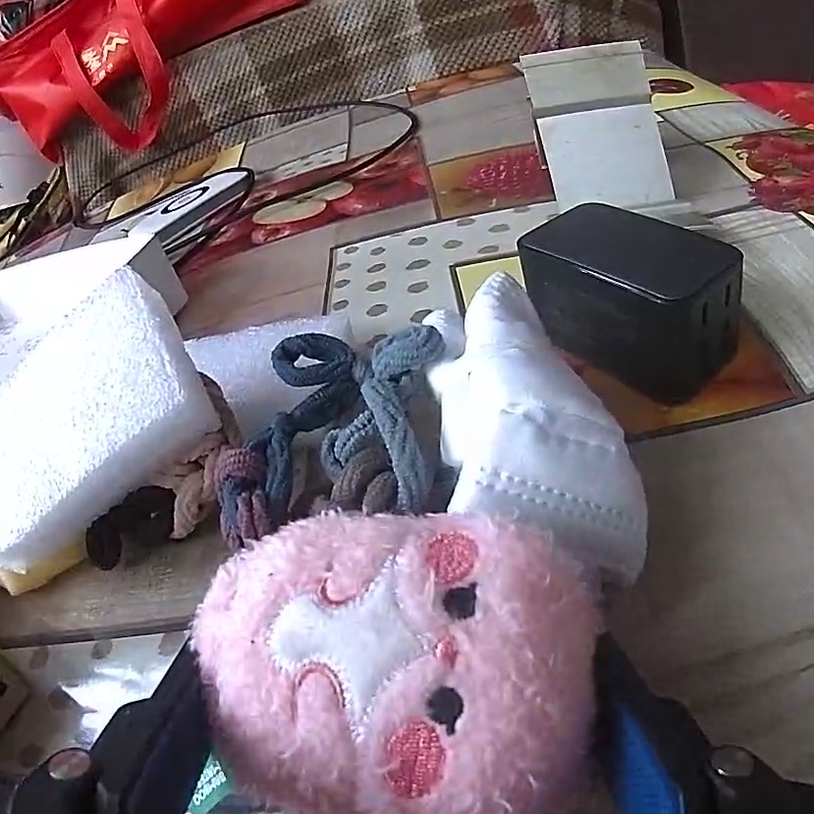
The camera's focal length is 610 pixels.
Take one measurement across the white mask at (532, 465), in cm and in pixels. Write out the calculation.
True size ≈ 6.3 cm
Opposite edges: (457, 357), (617, 585)
Size in pixels = √((617 − 457)² + (585 − 357)²) = 279 px
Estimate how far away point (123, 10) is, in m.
0.453
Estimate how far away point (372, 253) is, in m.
0.276
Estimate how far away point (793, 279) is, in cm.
17.9
